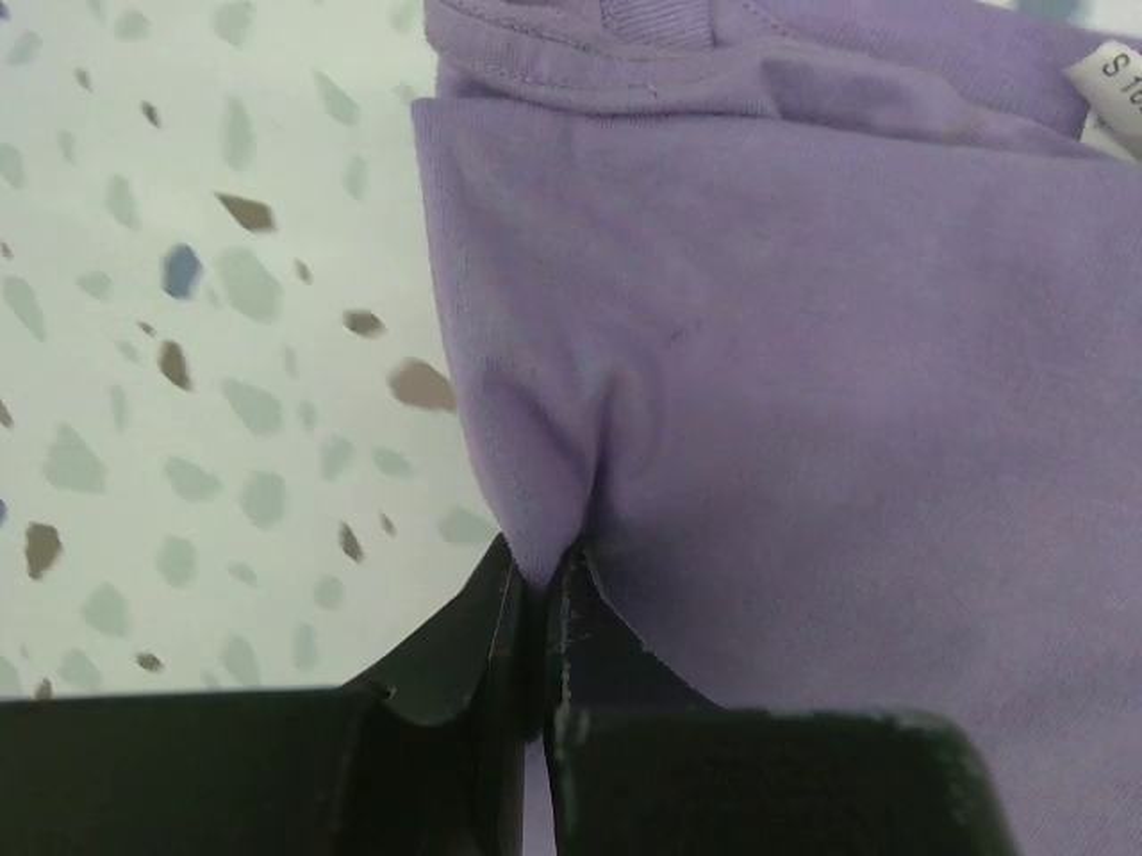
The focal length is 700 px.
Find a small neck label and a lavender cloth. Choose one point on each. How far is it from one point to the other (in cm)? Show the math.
Small neck label: pixel (1108, 79), depth ≈ 10.6 cm
Lavender cloth: pixel (787, 266), depth ≈ 12.8 cm
Gap in the image plane ≈ 5.0 cm
Depth gap = 12.8 − 10.6 = 2.2 cm
Straight-line distance = √(gap in the image plane² + depth gap²) = √(5.0² + 2.2²) = 5.5 cm
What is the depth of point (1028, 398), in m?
0.120
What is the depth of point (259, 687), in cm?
21.1
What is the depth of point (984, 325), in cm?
12.0
